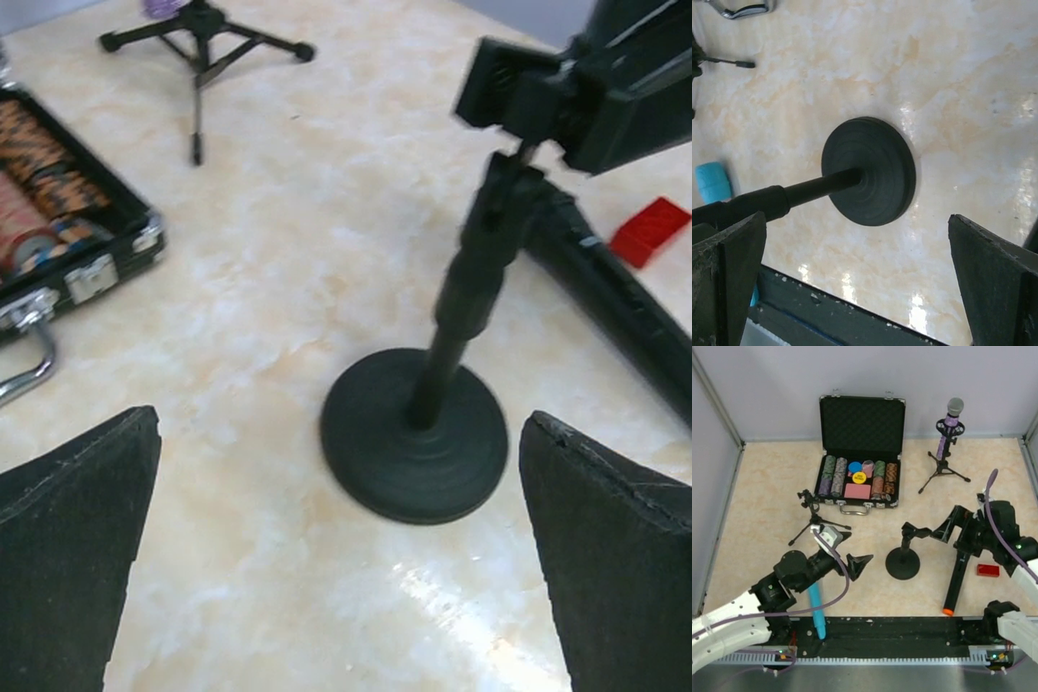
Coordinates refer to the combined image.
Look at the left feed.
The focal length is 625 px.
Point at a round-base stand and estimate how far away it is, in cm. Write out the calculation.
Pixel: (414, 435)
Edge pixels: (336, 381), (493, 490)
Size in pixels = sqrt((493 - 336)^2 + (490 - 381)^2) = 191 px
True size: about 10.7 cm
Distance = focal length * true size / size in pixels = 625 * 10.7 / 191 = 35.0 cm
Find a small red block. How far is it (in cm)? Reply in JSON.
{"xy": [654, 233], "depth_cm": 46.4}
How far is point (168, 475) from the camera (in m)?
0.339
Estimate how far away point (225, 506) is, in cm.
33.2
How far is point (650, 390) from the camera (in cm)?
40.4
